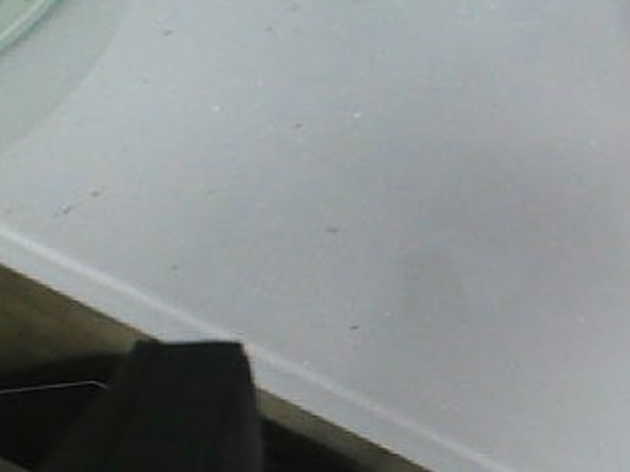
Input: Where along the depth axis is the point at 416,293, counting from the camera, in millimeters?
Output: approx. 294 mm
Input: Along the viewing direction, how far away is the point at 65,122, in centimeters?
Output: approx. 31.7 cm
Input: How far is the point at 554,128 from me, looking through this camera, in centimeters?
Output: approx. 29.5 cm
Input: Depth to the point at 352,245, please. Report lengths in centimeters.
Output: approx. 29.9 cm
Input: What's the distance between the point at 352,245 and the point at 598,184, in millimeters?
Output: approx. 76 mm
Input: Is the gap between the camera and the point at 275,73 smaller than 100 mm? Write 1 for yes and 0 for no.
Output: 0
